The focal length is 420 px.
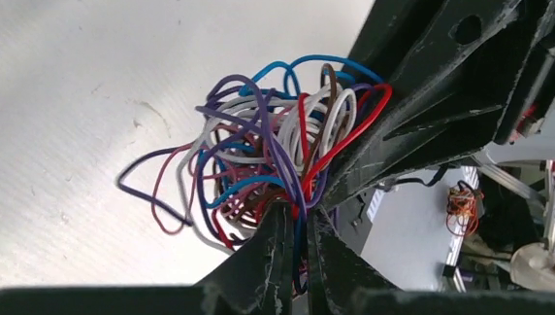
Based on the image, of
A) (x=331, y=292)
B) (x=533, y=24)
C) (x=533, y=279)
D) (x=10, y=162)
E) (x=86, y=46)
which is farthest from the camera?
(x=533, y=279)

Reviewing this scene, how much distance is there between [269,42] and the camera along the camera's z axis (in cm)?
41.4

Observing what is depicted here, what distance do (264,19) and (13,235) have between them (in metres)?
0.276

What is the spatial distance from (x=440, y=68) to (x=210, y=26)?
0.858ft

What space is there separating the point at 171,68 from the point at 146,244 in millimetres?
135

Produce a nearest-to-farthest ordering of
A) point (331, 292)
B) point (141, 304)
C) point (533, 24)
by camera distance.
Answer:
point (141, 304) < point (331, 292) < point (533, 24)

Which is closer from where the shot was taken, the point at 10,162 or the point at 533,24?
the point at 533,24

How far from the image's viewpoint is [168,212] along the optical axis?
1.093ft

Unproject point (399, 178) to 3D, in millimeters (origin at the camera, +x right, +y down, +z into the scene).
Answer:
(207, 35, 692)

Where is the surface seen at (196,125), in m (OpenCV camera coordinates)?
(-0.066, -0.026, 0.350)

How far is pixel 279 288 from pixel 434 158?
0.119 m

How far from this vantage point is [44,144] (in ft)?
0.860

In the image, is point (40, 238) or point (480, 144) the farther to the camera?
point (40, 238)

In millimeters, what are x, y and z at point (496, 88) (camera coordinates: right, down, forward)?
(82, -26, 150)

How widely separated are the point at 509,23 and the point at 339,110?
0.064m

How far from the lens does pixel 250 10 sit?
0.390m

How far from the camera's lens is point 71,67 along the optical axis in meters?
0.272

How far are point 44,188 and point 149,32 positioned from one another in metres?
0.130

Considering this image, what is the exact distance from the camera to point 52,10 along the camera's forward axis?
0.261 m

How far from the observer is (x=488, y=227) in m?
3.757

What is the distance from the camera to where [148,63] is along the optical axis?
1.030 feet

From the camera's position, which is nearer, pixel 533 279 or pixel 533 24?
pixel 533 24

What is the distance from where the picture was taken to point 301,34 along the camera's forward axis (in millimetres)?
453
